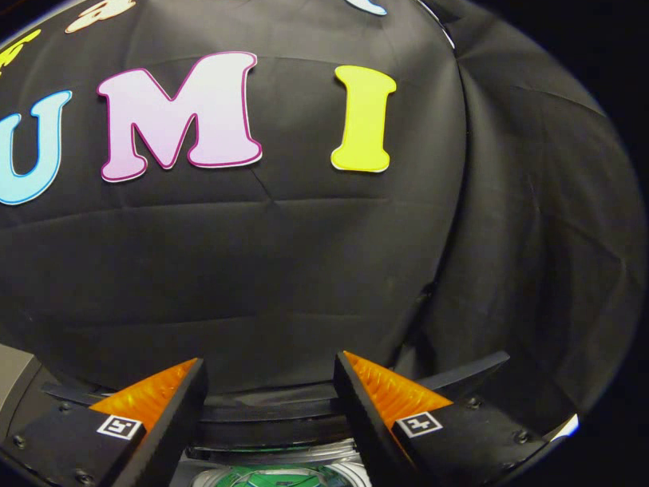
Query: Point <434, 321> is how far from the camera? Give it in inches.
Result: 29.1 in.
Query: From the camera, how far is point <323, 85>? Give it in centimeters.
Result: 45.5 cm.
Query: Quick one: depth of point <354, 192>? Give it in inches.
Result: 22.2 in.
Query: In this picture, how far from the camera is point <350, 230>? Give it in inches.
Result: 23.4 in.
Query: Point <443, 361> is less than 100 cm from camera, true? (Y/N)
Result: Y.
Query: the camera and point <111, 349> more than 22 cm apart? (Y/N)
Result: Y.
